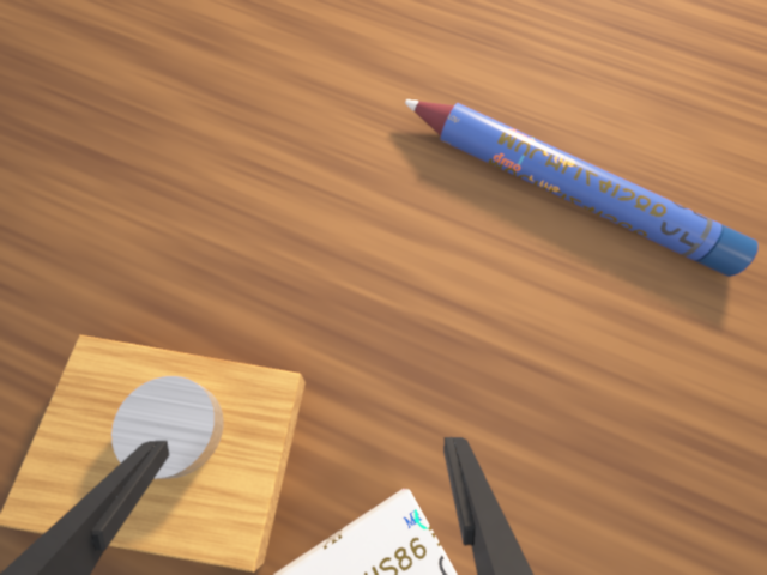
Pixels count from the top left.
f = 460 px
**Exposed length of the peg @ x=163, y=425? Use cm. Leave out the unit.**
1.0

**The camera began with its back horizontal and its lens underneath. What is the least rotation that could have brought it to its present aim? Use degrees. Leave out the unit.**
23

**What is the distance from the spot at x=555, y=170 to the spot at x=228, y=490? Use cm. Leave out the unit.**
16.1

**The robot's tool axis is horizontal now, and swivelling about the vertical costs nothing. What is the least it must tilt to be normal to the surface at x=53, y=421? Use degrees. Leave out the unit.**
90

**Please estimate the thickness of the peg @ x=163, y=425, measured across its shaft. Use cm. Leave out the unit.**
2.7

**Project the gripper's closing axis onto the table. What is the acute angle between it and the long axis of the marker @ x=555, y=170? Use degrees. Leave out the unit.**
30

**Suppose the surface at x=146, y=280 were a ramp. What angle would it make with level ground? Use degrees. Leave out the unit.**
0

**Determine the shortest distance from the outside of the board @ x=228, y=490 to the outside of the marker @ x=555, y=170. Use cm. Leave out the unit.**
11.4

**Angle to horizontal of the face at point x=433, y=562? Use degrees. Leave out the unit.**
0

